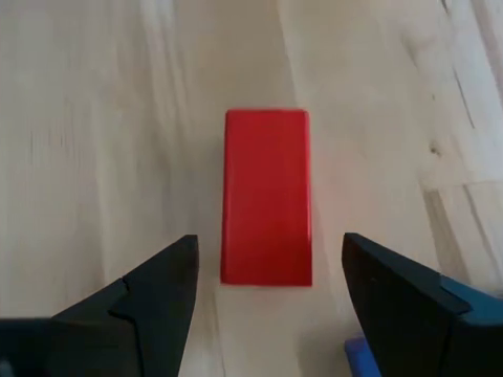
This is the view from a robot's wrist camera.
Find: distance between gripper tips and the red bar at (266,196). Approximately 1.7cm.
